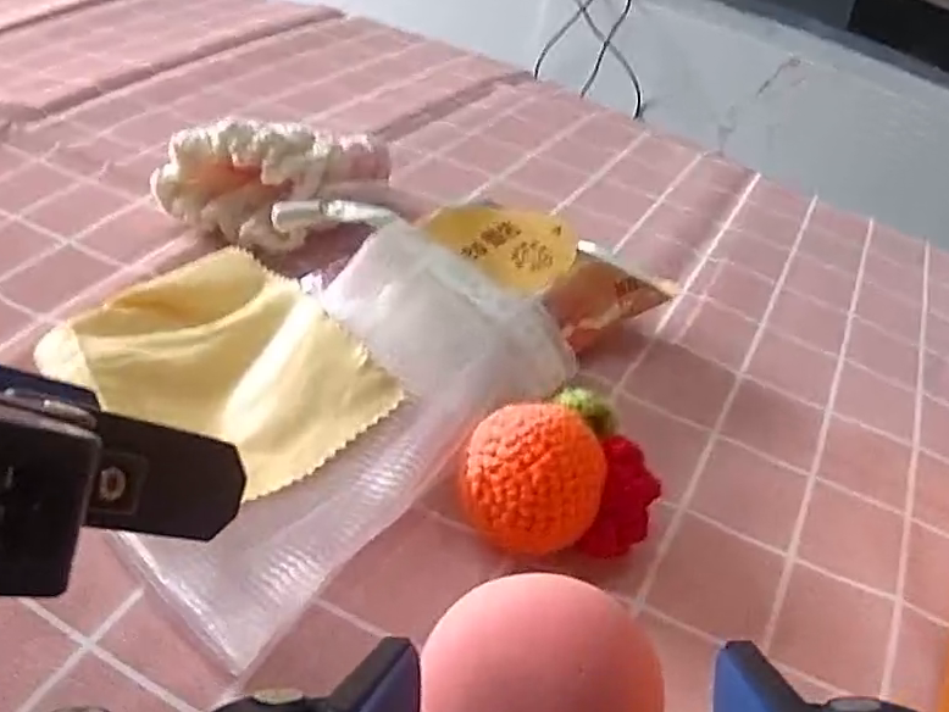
1. Does the crocheted orange at (x=536, y=461) measure wider than 20 mm? Write 1 for yes and 0 for no.
1
2. The crocheted orange at (x=536, y=461) won't move. To reach it, does the pink ball at (x=542, y=676) go up or down in the image?
Up
